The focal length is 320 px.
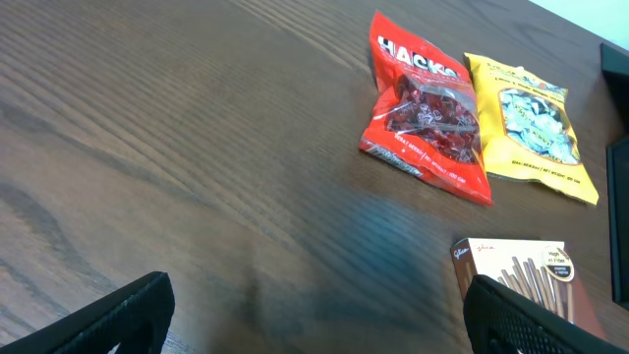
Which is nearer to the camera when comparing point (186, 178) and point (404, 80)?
point (186, 178)

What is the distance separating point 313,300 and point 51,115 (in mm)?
201

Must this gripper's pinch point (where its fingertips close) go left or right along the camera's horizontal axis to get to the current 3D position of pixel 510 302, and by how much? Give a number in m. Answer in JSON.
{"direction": "right", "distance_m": 0.047}

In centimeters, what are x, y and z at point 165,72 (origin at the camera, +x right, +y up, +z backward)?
(-11.5, 8.0, -24.2)

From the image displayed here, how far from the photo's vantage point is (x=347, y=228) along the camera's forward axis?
211mm

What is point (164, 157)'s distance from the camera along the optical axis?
0.21 metres

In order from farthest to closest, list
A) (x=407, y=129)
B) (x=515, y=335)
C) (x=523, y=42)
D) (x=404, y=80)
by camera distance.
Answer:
(x=523, y=42)
(x=404, y=80)
(x=407, y=129)
(x=515, y=335)

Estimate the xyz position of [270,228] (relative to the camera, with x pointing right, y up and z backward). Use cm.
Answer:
(-2.9, -3.2, -19.9)

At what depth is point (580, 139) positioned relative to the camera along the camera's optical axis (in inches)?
12.86

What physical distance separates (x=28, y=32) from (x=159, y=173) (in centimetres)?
15.4

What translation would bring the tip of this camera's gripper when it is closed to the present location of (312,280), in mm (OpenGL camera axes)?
(-2, -27, -93)

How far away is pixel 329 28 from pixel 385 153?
0.551 ft

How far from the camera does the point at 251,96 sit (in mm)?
249

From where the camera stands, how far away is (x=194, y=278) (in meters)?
0.17

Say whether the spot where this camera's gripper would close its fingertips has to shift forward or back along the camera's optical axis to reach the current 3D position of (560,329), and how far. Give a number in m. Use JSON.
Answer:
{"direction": "back", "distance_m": 0.033}

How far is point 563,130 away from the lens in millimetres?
287

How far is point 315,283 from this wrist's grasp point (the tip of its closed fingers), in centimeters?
9.7

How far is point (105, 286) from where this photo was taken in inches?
6.39

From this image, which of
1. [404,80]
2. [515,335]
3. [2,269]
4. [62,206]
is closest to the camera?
[515,335]

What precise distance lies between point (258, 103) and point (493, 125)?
0.642ft

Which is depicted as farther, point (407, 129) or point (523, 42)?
point (523, 42)

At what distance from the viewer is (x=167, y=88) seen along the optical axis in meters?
0.23

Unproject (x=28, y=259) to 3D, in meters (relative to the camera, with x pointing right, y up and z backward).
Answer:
(-0.147, -0.042, -0.160)

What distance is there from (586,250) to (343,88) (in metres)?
0.24

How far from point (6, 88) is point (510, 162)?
0.36m

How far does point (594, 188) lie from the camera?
26.6 centimetres

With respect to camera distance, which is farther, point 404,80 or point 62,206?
point 404,80
